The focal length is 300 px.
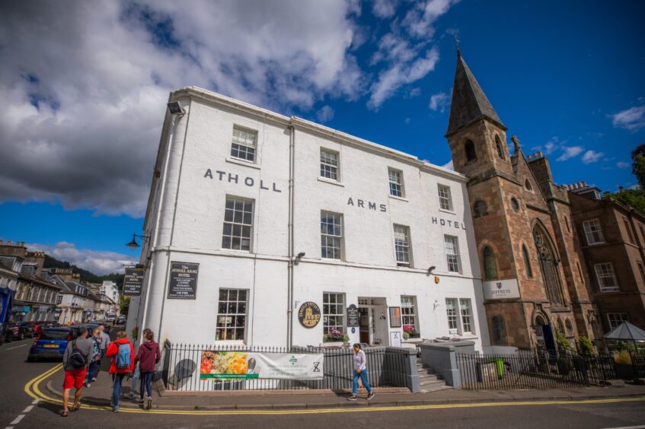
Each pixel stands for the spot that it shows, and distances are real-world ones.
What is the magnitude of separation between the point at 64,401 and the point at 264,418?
4262mm

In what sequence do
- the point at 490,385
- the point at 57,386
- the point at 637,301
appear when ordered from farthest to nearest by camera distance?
1. the point at 637,301
2. the point at 490,385
3. the point at 57,386

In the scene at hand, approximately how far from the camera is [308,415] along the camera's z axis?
742 cm

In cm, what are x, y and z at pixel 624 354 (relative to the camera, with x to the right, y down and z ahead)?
(1444, 669, 1459)

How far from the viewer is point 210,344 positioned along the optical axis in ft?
34.1

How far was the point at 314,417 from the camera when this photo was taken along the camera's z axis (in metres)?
7.33

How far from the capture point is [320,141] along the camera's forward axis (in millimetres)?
15422

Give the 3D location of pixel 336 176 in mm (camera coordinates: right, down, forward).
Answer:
(741, -1931, 15609)

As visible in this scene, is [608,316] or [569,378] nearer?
[569,378]

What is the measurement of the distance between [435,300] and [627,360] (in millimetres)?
8776

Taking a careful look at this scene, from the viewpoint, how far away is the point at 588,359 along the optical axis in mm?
14469

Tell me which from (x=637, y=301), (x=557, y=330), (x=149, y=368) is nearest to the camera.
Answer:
(x=149, y=368)

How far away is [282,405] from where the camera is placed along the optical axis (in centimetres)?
794

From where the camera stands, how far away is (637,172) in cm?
3428

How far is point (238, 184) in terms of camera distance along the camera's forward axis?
12633 mm

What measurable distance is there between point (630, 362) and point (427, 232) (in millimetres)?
10669

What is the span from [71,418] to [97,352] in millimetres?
3902

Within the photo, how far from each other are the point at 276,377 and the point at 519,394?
8.66m

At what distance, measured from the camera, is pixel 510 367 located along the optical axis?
46.9 ft

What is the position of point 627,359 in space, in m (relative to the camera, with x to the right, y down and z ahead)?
(14.30, 6.81, 14.30)

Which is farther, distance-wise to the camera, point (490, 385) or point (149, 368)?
point (490, 385)

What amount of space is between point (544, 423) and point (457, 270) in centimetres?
1130

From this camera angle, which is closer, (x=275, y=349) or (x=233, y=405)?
(x=233, y=405)
